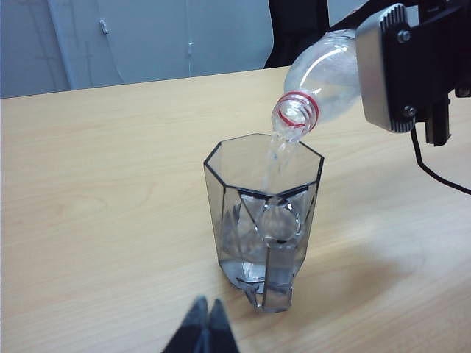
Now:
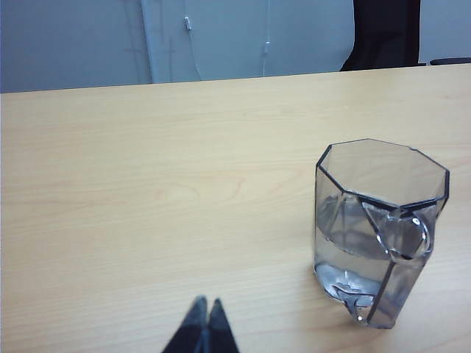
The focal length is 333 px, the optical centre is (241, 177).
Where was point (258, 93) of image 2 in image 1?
[174, 95]
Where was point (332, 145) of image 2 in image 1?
[221, 142]
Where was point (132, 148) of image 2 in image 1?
[32, 162]
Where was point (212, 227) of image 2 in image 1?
[120, 237]
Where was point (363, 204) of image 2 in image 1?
[242, 196]
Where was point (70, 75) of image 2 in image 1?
out of view
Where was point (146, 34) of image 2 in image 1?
[59, 40]
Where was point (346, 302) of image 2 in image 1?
[246, 292]
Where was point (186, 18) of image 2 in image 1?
[101, 21]
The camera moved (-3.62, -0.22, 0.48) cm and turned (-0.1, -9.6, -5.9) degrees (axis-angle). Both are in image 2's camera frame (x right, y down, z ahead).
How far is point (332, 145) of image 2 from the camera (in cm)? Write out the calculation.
In image 1: (221, 142)
Lens distortion: small
With the camera's turn undone = (221, 142) rotated by (0.1, 9.6, 5.9) degrees = (281, 142)
Shift in x = 281 - 332 = -51 px
Pixels from centre = 281 - 241 = 40 px
Depth = (focal length * move right - pixels from centre * move ahead) / shift = (333 * (-3.62) - 40 * 0.48) / (-51) = (-1205.46 - 19.2) / (-51) = -1224.66 / (-51) = 24.0 cm
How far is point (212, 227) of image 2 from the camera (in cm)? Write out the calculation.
In image 1: (120, 237)
Lens distortion: small
With the camera's turn undone = (120, 237) rotated by (0.1, 9.6, 5.9) degrees = (175, 224)
Shift in x = 175 - 212 = -37 px
Pixels from centre = 175 - 241 = -66 px
Depth = (focal length * move right - pixels from centre * move ahead) / shift = (333 * (-3.62) - (-66) * 0.48) / (-37) = (-1205.46 - (-31.68)) / (-37) = -1173.78 / (-37) = 31.7 cm
